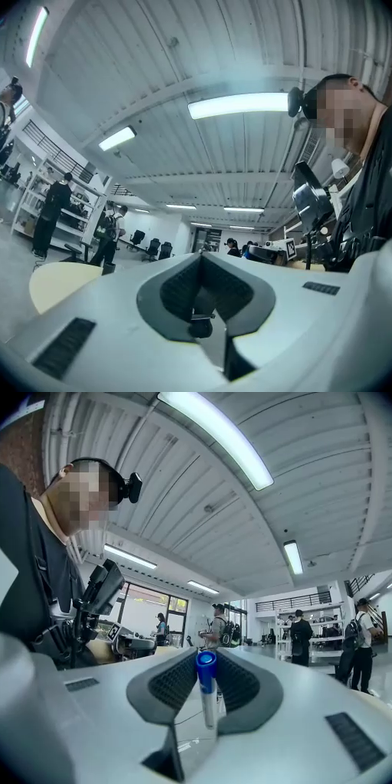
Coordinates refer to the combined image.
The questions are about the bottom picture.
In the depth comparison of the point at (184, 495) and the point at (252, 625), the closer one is the point at (184, 495).
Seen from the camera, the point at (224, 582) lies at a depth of 3.67 m.
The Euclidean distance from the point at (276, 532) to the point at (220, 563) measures 1.43 m.
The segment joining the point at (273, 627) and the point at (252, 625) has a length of 1.17 m.
